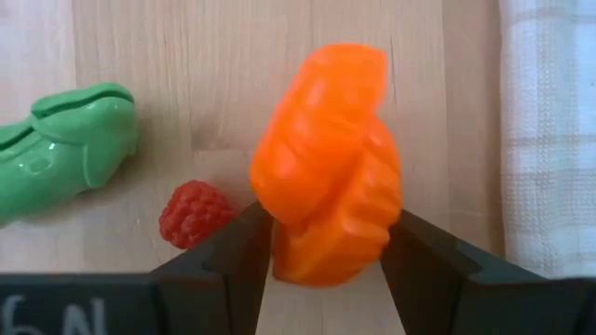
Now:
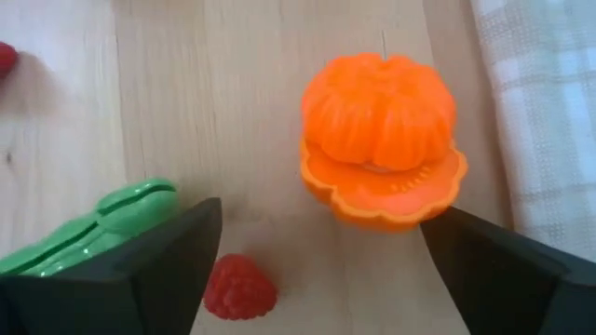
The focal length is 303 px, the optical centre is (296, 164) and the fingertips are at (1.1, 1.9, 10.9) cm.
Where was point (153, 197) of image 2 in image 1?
[104, 104]
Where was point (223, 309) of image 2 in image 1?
[180, 235]
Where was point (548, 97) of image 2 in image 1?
[562, 34]
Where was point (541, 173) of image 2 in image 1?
[540, 117]
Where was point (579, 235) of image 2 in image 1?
[564, 187]
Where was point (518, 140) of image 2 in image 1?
[521, 80]
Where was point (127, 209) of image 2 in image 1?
[71, 114]
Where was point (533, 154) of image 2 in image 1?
[535, 96]
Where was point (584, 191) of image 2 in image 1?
[577, 142]
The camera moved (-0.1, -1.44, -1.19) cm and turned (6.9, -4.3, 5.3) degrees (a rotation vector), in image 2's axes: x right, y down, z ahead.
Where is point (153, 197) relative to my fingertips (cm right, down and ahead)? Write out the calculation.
In image 1: (104, 104)
Lens distortion: small
With the camera's turn undone = (104, 104) rotated by (-6.9, 4.3, -5.3) degrees = (134, 159)
Parallax in y = 159 − 197 = -38 px
Pixels from centre = 159 − 164 = -5 px
Depth = (focal length × move down − pixels from centre × move ahead) ÷ parallax = (303 × (-1.44) − (-5) × (-1.19)) ÷ (-38) = (-436.32 − 5.95) ÷ (-38) = -442.27 ÷ (-38) = 11.6 cm
Right of the camera = (x − centre x) × depth ÷ focal length = (153 − 296) × 11.6 ÷ 303 = -5.5 cm
Down from the camera = (y − centre y) × depth ÷ focal length = (197 − 164) × 11.6 ÷ 303 = 1.3 cm
Offset = (right, down, depth) − fingertips = (-5.5, 1.3, 11.6) − (1.1, 1.9, 10.9) = (-6.6, -0.6, 0.7) cm
Between the fingers? no
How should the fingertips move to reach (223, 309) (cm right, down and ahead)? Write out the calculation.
In image 1: (180, 235)
Lens distortion: small
With the camera's turn undone = (180, 235) rotated by (-6.9, 4.3, -5.3) degrees = (210, 282)
Parallax in y = 282 − 309 = -27 px
Pixels from centre = 282 − 164 = 118 px
Depth = (focal length × move down − pixels from centre × move ahead) ÷ parallax = (303 × (-1.44) − 118 × (-1.19)) ÷ (-27) = (-436.32 − (-140.42)) ÷ (-27) = -295.9 ÷ (-27) = 11.0 cm
Right of the camera = (x − centre x) × depth ÷ focal length = (223 − 296) × 11.0 ÷ 303 = -2.7 cm
Down from the camera = (y − centre y) × depth ÷ focal length = (309 − 164) × 11.0 ÷ 303 = 5.3 cm
Offset = (right, down, depth) − fingertips = (-2.7, 5.3, 11.0) − (1.1, 1.9, 10.9) = (-3.8, 3.4, 0.1) cm
Between the fingers? no
